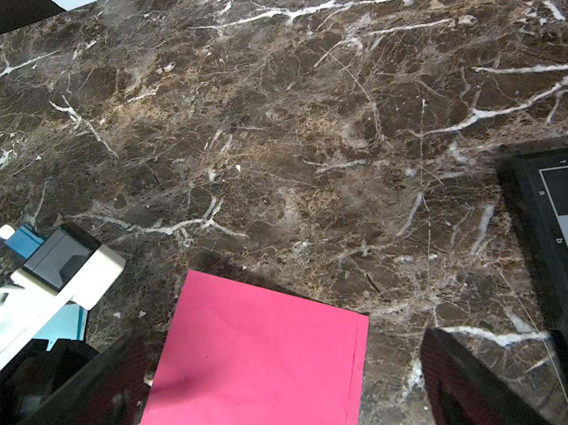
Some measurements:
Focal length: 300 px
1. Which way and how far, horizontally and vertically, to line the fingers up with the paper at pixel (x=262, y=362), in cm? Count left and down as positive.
+1.5, +14.1
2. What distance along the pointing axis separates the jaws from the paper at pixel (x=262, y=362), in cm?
8.4
